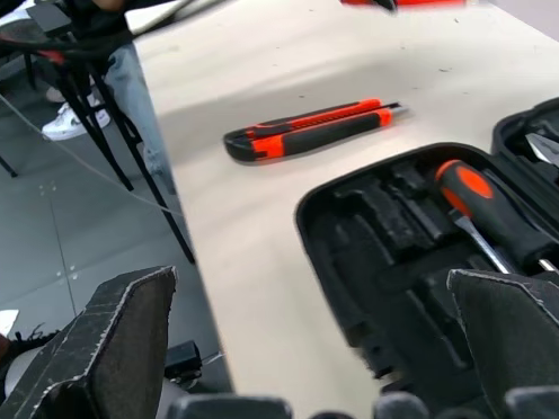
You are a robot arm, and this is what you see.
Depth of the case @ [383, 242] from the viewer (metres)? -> 0.28m
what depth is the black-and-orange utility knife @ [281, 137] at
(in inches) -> 14in
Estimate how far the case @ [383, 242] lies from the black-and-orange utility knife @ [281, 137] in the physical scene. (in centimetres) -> 13cm
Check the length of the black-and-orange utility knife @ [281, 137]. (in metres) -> 0.15m
